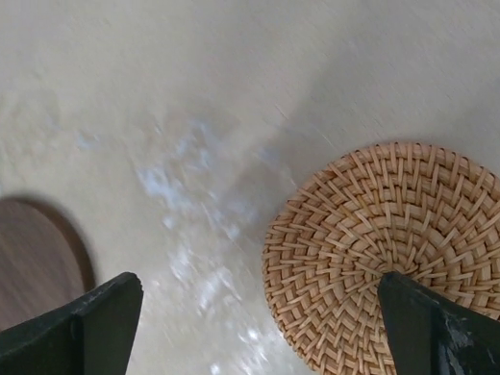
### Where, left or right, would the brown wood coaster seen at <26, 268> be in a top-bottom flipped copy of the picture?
left

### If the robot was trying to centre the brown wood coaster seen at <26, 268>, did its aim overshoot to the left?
no

